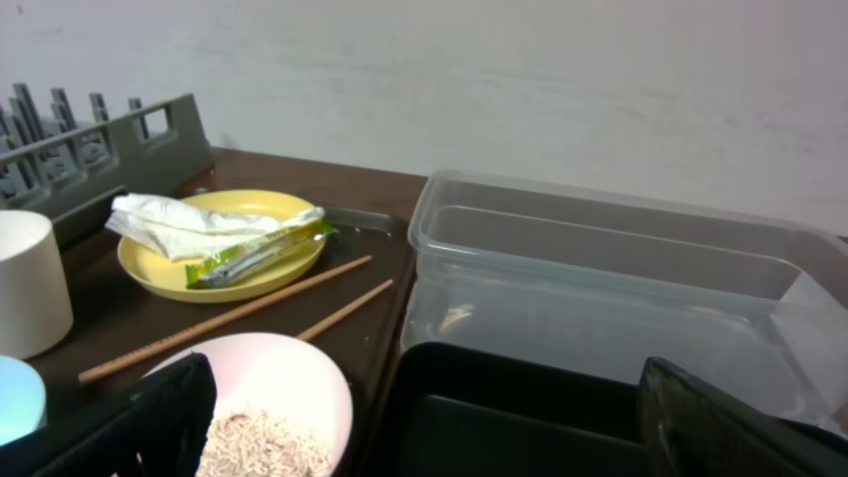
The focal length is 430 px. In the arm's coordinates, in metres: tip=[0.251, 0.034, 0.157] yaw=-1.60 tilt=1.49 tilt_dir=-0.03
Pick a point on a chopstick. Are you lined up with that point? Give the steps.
Chopstick: at (166, 343)
Spot straight below the gripper: below the picture
Offset right in the picture ~ -0.177 m
Offset up in the picture ~ 0.161 m
Picture right, in the arm's axes = (cos(yaw), sin(yaw)) = (cos(-1.60), sin(-1.60)) = (-0.029, -1.000)
Picture up, in the arm's axes = (-sin(yaw), cos(yaw)) = (1.000, -0.029)
Move = offset right * picture right + offset up * picture up = -0.177 * (-0.029, -1.000) + 0.161 * (1.000, -0.029) = (0.166, 0.172) m
New position = tip + move = (0.251, 0.034) + (0.166, 0.172) = (0.417, 0.206) m
Length of the move = sqrt(0.166**2 + 0.172**2) = 0.239 m
Lined up (within 0.02 m)? 0.239 >= 0.02, so no
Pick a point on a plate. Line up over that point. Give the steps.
Plate: at (157, 272)
Spot straight below the gripper: below the picture
Offset right in the picture ~ -0.228 m
Offset up in the picture ~ 0.245 m
Picture right, in the arm's axes = (cos(yaw), sin(yaw)) = (cos(-1.60), sin(-1.60)) = (-0.029, -1.000)
Picture up, in the arm's axes = (-sin(yaw), cos(yaw)) = (1.000, -0.029)
Move = offset right * picture right + offset up * picture up = -0.228 * (-0.029, -1.000) + 0.245 * (1.000, -0.029) = (0.252, 0.221) m
New position = tip + move = (0.251, 0.034) + (0.252, 0.221) = (0.503, 0.255) m
Length of the move = sqrt(0.252**2 + 0.221**2) = 0.335 m
Lined up before moving (within 0.02 m)? 0.335 >= 0.02, so no
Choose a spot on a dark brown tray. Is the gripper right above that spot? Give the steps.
Dark brown tray: at (125, 317)
Spot straight below the gripper: below the picture
Offset right in the picture ~ -0.223 m
Offset up in the picture ~ 0.188 m
Picture right, in the arm's axes = (cos(yaw), sin(yaw)) = (cos(-1.60), sin(-1.60)) = (-0.029, -1.000)
Picture up, in the arm's axes = (-sin(yaw), cos(yaw)) = (1.000, -0.029)
Move = offset right * picture right + offset up * picture up = -0.223 * (-0.029, -1.000) + 0.188 * (1.000, -0.029) = (0.194, 0.218) m
New position = tip + move = (0.251, 0.034) + (0.194, 0.218) = (0.445, 0.252) m
Length of the move = sqrt(0.194**2 + 0.218**2) = 0.292 m
Lined up (within 0.02 m)? 0.292 >= 0.02, so no
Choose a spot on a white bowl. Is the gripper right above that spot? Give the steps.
White bowl: at (278, 376)
Spot straight below the gripper: below the picture
Offset right in the picture ~ -0.081 m
Offset up in the picture ~ 0.119 m
Picture right, in the arm's axes = (cos(yaw), sin(yaw)) = (cos(-1.60), sin(-1.60)) = (-0.029, -1.000)
Picture up, in the arm's axes = (-sin(yaw), cos(yaw)) = (1.000, -0.029)
Move = offset right * picture right + offset up * picture up = -0.081 * (-0.029, -1.000) + 0.119 * (1.000, -0.029) = (0.121, 0.078) m
New position = tip + move = (0.251, 0.034) + (0.121, 0.078) = (0.372, 0.112) m
Length of the move = sqrt(0.121**2 + 0.078**2) = 0.144 m
Lined up (within 0.02 m)? 0.144 >= 0.02, so no
